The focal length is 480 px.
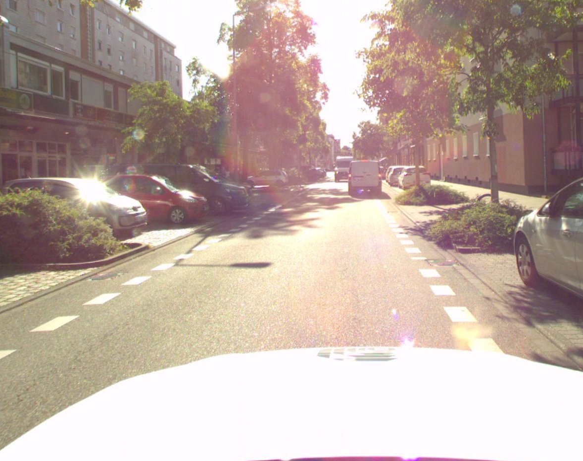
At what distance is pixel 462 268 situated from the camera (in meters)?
7.23

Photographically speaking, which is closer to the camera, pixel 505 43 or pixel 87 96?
pixel 505 43

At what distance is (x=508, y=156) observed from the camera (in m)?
21.5

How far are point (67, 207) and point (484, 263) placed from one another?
8.32 m

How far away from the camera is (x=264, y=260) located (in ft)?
27.5

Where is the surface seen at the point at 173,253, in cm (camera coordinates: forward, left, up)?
(996, 224, -40)

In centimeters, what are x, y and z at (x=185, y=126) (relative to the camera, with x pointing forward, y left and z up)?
(2115, 449, 448)

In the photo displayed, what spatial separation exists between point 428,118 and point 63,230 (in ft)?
42.3

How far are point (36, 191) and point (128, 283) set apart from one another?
424cm

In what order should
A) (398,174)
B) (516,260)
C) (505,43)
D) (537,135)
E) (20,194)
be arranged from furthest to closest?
(398,174)
(537,135)
(20,194)
(505,43)
(516,260)

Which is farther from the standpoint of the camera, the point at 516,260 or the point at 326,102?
the point at 326,102

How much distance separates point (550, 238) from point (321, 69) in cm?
4078

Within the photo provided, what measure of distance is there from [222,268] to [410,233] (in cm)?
503

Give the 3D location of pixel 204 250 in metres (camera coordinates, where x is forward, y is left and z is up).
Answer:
(10.17, 1.70, -0.35)

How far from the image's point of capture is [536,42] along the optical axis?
7.68m

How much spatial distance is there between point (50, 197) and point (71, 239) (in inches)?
55.4

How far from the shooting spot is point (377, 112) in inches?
711

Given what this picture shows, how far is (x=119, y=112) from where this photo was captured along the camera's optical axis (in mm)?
29560

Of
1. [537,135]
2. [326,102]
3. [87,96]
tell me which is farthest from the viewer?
[326,102]

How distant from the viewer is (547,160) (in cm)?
1919

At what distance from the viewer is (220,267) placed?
8109mm

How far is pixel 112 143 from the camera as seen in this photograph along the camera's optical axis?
2561cm
